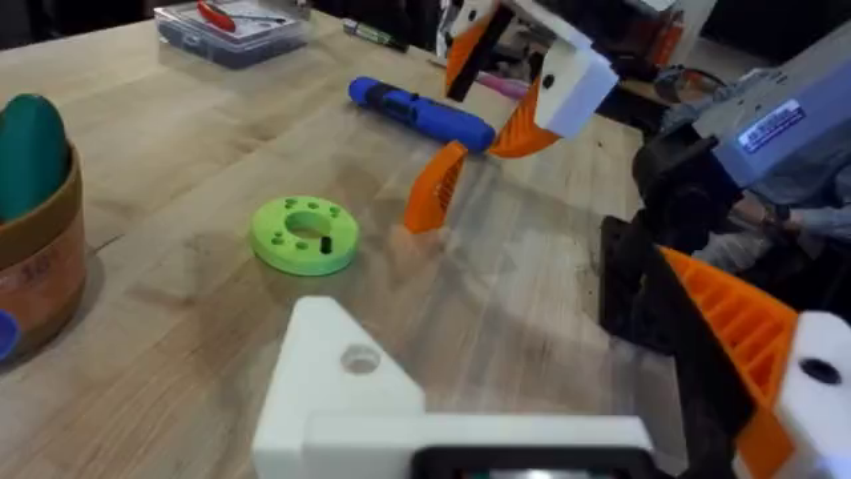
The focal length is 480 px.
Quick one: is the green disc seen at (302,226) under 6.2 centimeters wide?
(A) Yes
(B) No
B
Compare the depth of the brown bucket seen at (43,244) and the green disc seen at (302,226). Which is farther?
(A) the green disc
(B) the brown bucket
A
